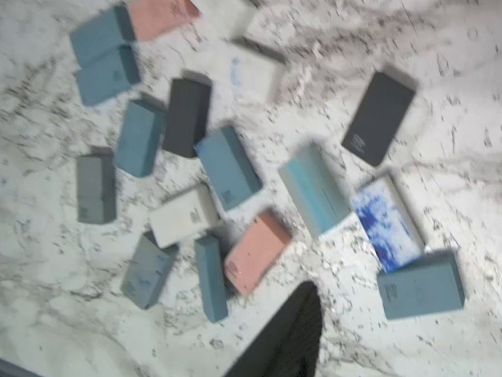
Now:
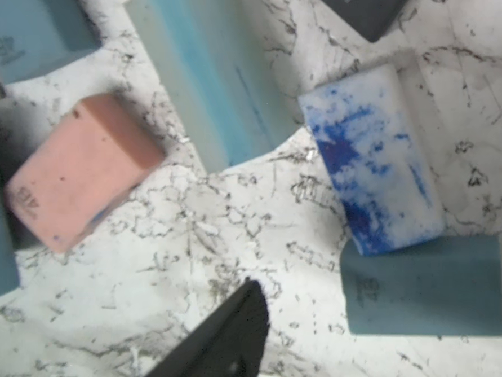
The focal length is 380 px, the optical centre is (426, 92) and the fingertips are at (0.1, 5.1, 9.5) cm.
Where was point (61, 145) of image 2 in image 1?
[248, 237]
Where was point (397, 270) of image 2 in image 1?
[403, 278]
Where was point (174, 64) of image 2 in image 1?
[297, 191]
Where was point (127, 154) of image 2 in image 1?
[276, 237]
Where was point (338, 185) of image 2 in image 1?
[370, 237]
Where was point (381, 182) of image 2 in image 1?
[389, 232]
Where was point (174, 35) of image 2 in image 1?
[296, 178]
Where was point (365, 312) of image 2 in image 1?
[391, 305]
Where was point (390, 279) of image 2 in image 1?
[401, 283]
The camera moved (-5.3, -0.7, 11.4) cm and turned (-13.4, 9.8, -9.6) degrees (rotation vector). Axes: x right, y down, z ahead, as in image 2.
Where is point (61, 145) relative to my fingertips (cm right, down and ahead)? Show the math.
Match in image 1: (248, 237)
Lens distortion: small
With the camera's turn undone = (248, 237) rotated by (13.4, -9.8, 9.6) degrees = (157, 114)
Disparity in x = 157 − 61 = 96 px
Pixels from centre = 157 − 426 = -269 px
Depth = (focal length × move right − pixels from centre × move ahead) / disparity = (380 × (-5.3) − (-269) × 11.4) / 96 = (-2014 − (-3066.6)) / 96 = 1052.6 / 96 = 11.0 cm
Right of the camera = (x − centre x) × depth / focal length = (61 − 426) × 11.0 / 380 = -10.6 cm
Down from the camera = (y − centre y) × depth / focal length = (145 − 92) × 11.0 / 380 = 1.5 cm
From the fingertips = (right, down, depth) − fingertips = (-10.6, 1.5, 11.0) − (0.1, 5.1, 9.5) = (-10.7, -3.6, 1.5) cm
Is that point where the fingertips would close? no
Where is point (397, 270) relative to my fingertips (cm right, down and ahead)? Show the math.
Match in image 1: (403, 278)
Lens distortion: small, but non-square pixels can throw off triangulation
Depth ≈ 10.4 cm
Right of the camera ≈ -0.8 cm
Down from the camera ≈ 4.5 cm
From the fingertips = (right, down, depth) − fingertips = (-0.8, 4.5, 10.4) − (0.1, 5.1, 9.5) = (-0.9, -0.6, 0.9) cm
Is that point where the fingertips would close? maybe
